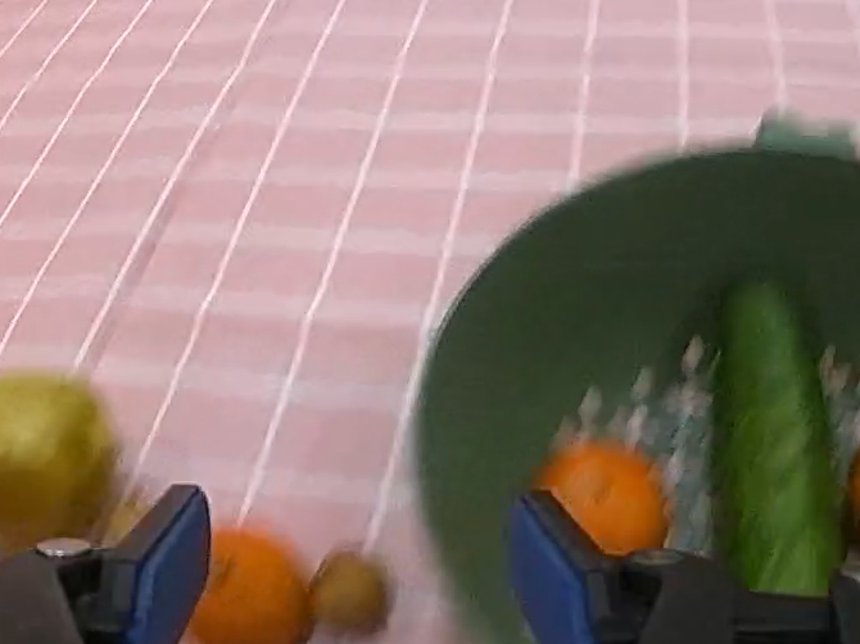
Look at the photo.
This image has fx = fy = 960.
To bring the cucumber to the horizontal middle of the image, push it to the left.
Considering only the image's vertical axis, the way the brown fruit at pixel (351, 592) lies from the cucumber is down.
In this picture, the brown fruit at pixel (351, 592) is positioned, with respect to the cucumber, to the left.
